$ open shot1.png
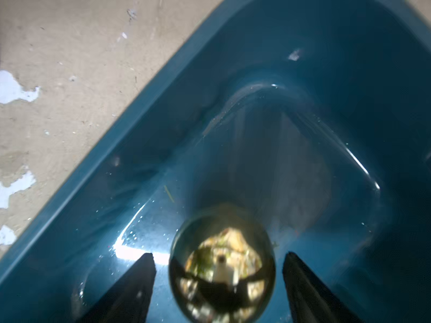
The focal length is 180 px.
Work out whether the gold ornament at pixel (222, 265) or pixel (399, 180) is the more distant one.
pixel (399, 180)
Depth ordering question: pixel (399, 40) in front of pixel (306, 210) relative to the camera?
yes
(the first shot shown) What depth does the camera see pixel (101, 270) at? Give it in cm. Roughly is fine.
13
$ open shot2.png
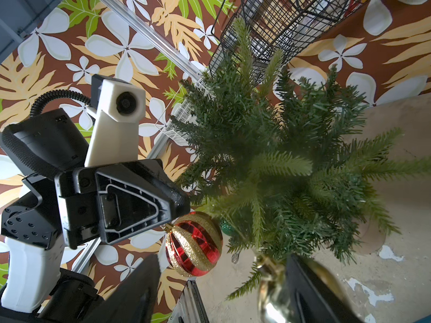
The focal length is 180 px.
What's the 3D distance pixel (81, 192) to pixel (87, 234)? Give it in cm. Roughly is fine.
4
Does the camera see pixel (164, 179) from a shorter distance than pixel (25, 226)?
yes
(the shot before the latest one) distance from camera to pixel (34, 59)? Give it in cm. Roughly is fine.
12
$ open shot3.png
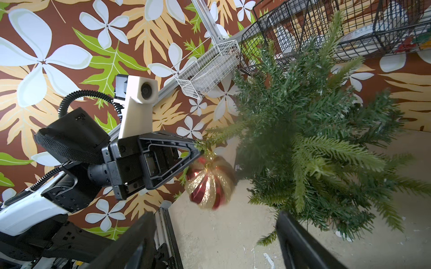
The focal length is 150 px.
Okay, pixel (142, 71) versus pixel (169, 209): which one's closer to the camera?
pixel (142, 71)
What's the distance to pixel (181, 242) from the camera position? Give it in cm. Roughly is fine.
56
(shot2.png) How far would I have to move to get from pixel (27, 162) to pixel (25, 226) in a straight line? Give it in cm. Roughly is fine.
10
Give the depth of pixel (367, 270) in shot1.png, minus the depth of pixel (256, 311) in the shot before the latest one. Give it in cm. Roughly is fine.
-32
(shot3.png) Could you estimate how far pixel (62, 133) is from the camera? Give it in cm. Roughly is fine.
19
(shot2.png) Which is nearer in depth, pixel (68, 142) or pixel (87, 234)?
pixel (87, 234)
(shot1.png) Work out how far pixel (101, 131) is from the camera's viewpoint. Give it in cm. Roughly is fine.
13
